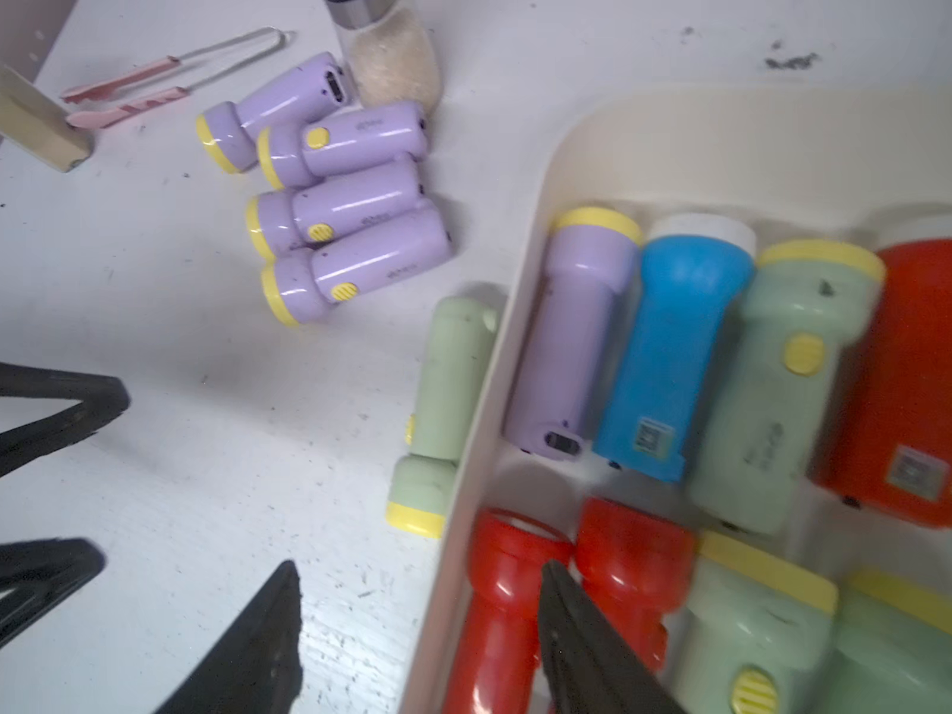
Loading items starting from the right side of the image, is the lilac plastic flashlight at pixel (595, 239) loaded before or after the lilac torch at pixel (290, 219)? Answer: before
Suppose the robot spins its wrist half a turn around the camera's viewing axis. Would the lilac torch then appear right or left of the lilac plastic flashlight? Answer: right
